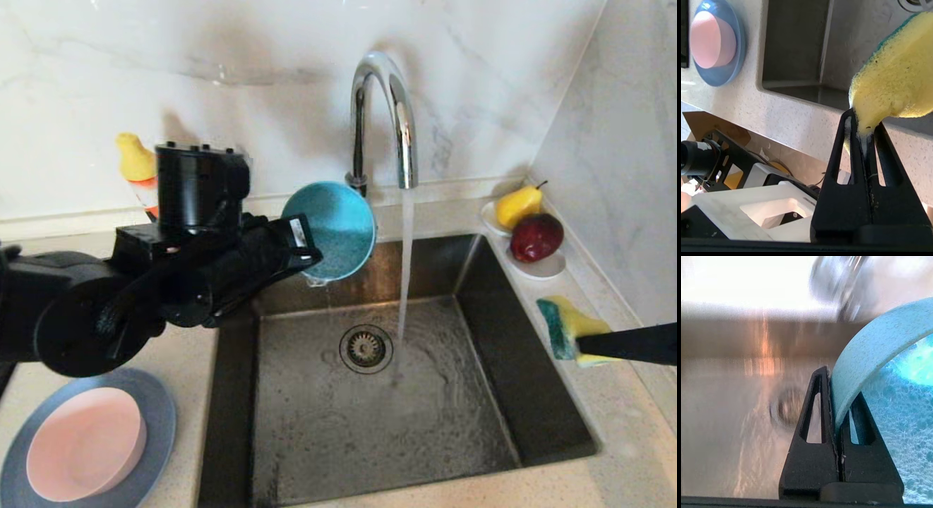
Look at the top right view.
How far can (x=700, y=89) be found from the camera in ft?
2.199

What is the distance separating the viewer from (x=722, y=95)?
60.7 cm

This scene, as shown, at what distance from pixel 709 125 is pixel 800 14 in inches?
55.46

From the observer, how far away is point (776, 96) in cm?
48.8

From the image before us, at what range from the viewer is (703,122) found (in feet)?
5.754

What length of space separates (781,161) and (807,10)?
1.387 metres

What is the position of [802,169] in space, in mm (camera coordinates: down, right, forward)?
(332, -33, 1734)

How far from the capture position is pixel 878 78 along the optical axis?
118 mm

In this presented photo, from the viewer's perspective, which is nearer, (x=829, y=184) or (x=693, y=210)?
(x=829, y=184)

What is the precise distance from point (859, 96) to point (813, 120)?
0.312 meters

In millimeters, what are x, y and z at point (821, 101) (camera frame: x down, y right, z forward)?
(-49, 30, 452)

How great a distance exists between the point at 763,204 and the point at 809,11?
47.8 centimetres

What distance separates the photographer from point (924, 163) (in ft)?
1.022

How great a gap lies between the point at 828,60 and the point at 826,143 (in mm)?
315

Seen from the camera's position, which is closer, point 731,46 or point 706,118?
point 731,46

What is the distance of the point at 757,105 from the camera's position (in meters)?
0.527

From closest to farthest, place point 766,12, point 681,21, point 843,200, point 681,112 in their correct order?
1. point 843,200
2. point 766,12
3. point 681,21
4. point 681,112

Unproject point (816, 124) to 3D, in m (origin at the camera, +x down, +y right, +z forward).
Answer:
(-0.003, 0.018, 0.430)

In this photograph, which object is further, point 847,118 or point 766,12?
point 766,12

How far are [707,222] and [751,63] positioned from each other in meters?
0.352

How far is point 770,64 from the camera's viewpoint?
21.70 inches

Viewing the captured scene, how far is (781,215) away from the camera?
1.671 ft

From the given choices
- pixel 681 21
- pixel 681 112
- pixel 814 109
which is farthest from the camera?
pixel 681 112
